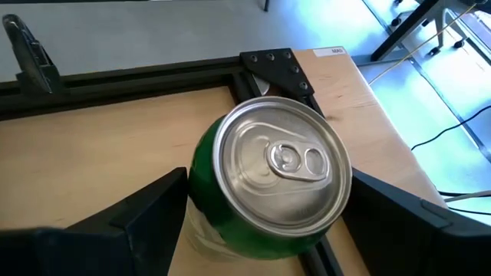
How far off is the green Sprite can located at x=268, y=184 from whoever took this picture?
Around 8.8cm.

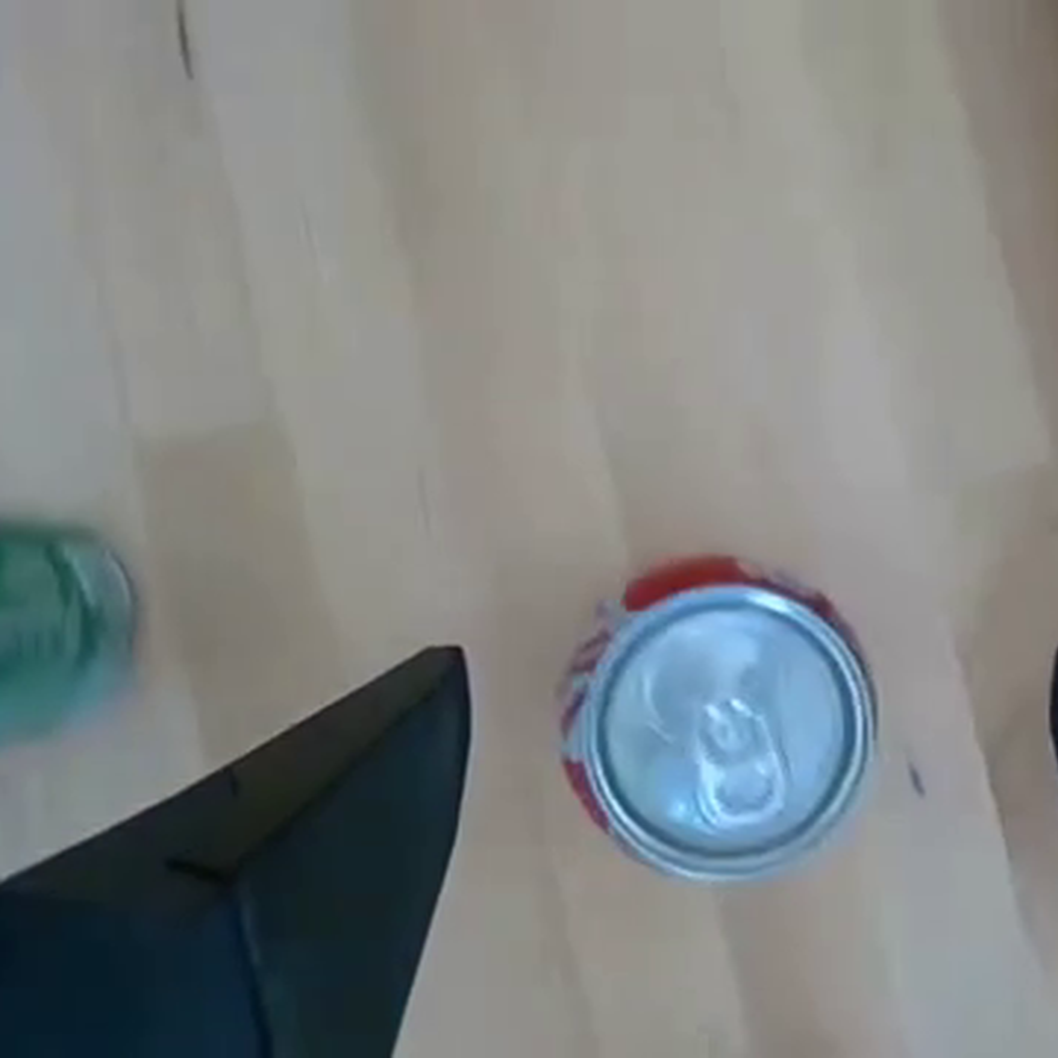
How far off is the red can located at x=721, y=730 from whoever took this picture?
Around 17.4cm.

